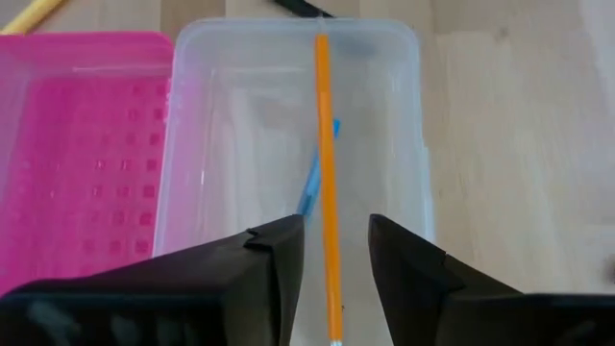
The depth at the blue pen near (309, 187) is 0.183 metres.
The pink lid near (83, 153) is at a depth of 0.200 metres.
The estimated depth of the surface at (313, 181) from the camera is 0.183 metres.
